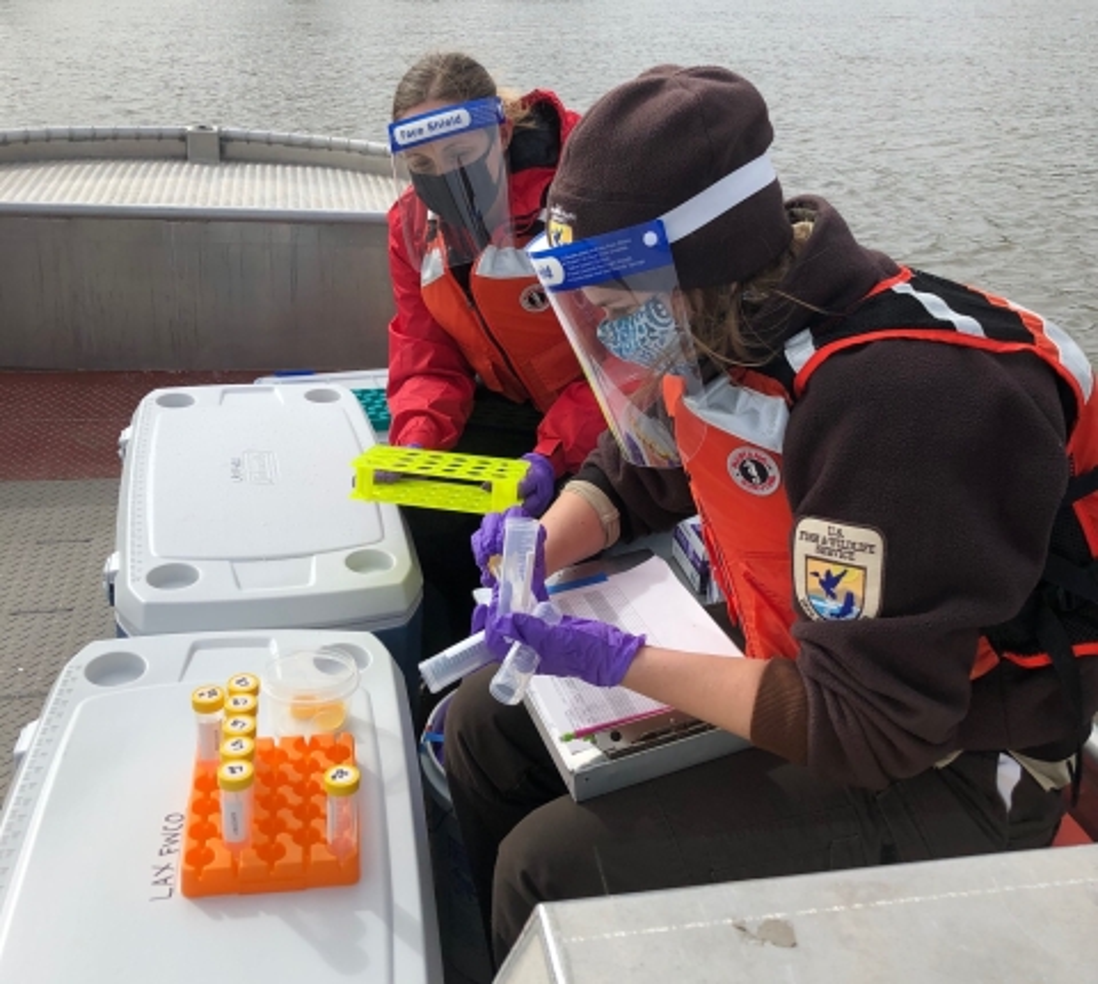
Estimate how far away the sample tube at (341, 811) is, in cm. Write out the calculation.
Opposite edges: (341, 764), (341, 859)
Physical span ≈ 11.0 cm
Span in the image = 859 − 764 = 95 px
Focal length ≈ 1140 px
Distance from the camera = focal length × physical span / span in the image = 1140 × 11.0 / 95 = 132.0 cm
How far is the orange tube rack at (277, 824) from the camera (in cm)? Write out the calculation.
Opposite edges: (182, 842), (358, 842)
Physical span ≈ 20.0 cm
Span in the image = 358 − 182 = 176 px
Distance from the camera = focal length × physical span / span in the image = 1140 × 20.0 / 176 = 129.5 cm
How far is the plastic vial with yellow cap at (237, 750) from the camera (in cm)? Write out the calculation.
Opposite edges: (220, 748), (255, 748)
Physical span ≈ 4.0 cm
Span in the image = 255 − 220 = 35 px
Distance from the camera = focal length × physical span / span in the image = 1140 × 4.0 / 35 = 130.3 cm
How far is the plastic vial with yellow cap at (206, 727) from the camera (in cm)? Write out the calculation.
Opposite edges: (207, 684), (207, 760)
Physical span ≈ 9.2 cm
Span in the image = 760 − 684 = 76 px
Distance from the camera = focal length × physical span / span in the image = 1140 × 9.2 / 76 = 138.0 cm
